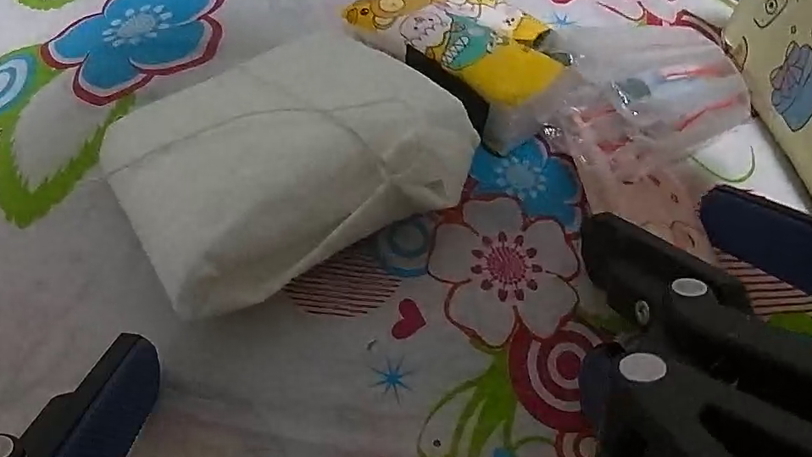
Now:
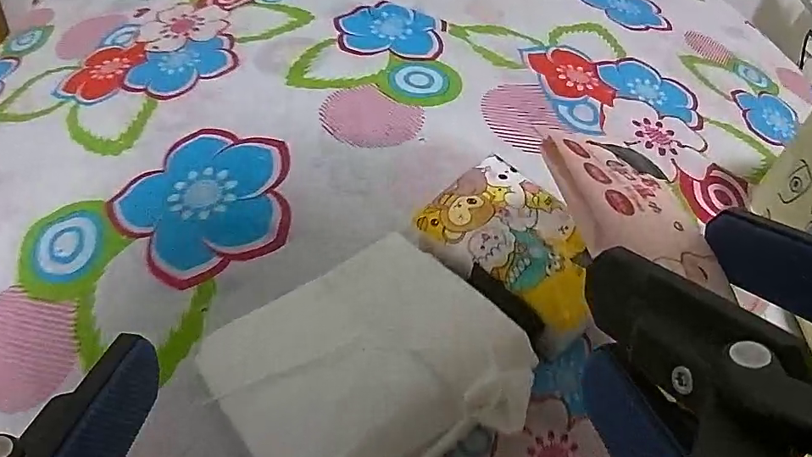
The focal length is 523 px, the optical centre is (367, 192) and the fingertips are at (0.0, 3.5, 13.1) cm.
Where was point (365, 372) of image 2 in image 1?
[269, 132]
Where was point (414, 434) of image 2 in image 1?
[324, 199]
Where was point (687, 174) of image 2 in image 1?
[655, 15]
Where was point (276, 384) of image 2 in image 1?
[169, 153]
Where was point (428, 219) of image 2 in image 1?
[357, 9]
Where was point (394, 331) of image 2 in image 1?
[307, 97]
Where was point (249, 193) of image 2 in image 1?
[183, 21]
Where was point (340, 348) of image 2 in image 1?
[244, 113]
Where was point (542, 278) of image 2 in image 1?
[482, 55]
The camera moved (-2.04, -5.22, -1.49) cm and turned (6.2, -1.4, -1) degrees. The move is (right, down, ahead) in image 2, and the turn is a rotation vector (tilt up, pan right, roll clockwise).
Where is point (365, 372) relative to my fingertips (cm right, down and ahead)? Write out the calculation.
Same point in image 1: (269, 132)
Lens distortion: small
With the camera's turn undone = (269, 132) rotated by (-6.2, 1.4, 1) degrees = (283, 187)
Shift in y = 187 - 372 = -185 px
Pixels from centre = 187 - 192 = -5 px
Depth = (focal length × move down - pixels from centre × move ahead) / shift = (523 × (-5.22) - (-5) × (-1.49)) / (-185) = (-2730.06 - 7.45) / (-185) = -2737.51 / (-185) = 14.8 cm
Right of the camera ≈ -0.1 cm
Down from the camera ≈ 5.3 cm
From the fingertips = (right, down, depth) - fingertips = (-0.1, 5.3, 14.8) - (0.0, 3.5, 13.1) = (-0.1, 1.8, 1.7) cm
Would closing now pinch that exact spot? no
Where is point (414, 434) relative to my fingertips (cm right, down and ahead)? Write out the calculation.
Same point in image 1: (324, 199)
Lens distortion: too large to triangulate
Depth by eye ≈ 13.1 cm
Right of the camera ≈ 1.3 cm
Down from the camera ≈ 6.6 cm
From the fingertips = (right, down, depth) - fingertips = (1.3, 6.6, 13.1) - (0.0, 3.5, 13.1) = (1.3, 3.1, 0.0) cm
Would closing now pinch that exact spot? no
